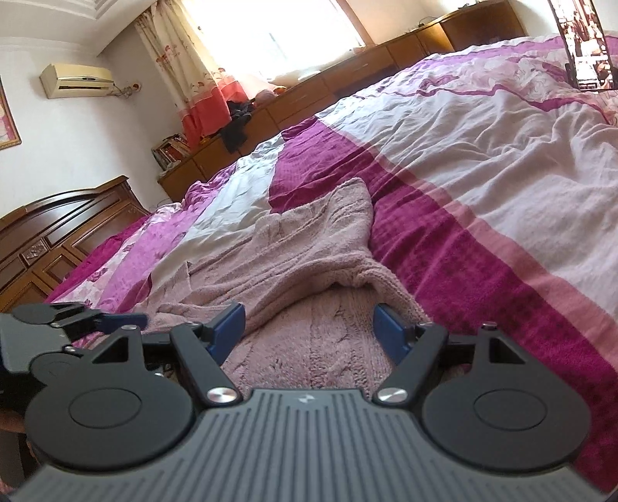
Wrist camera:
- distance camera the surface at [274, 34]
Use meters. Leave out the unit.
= 2.262
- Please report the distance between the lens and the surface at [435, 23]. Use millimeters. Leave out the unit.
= 1601
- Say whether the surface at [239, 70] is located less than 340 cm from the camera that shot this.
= Yep.
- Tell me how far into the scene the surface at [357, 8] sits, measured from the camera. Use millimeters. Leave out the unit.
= 2111
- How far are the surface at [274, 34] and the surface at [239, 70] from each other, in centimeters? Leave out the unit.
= 51.4
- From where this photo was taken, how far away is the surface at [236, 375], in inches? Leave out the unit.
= 6.3
